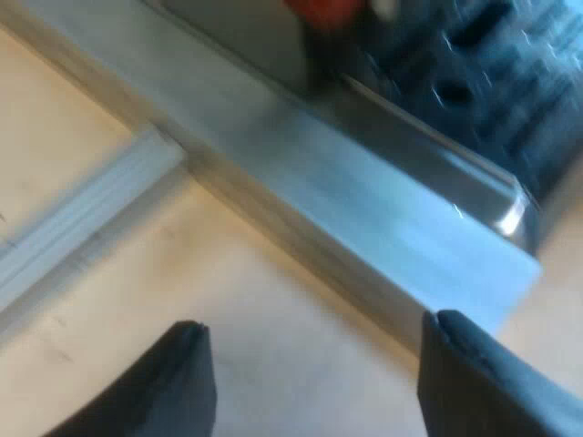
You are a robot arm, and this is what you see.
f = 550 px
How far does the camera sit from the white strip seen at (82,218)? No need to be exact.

0.29 meters

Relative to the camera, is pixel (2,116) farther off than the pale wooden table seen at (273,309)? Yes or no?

yes

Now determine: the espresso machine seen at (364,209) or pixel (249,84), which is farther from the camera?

pixel (249,84)

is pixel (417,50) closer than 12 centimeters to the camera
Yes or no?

no

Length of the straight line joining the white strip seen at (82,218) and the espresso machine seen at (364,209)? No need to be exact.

0.15 meters

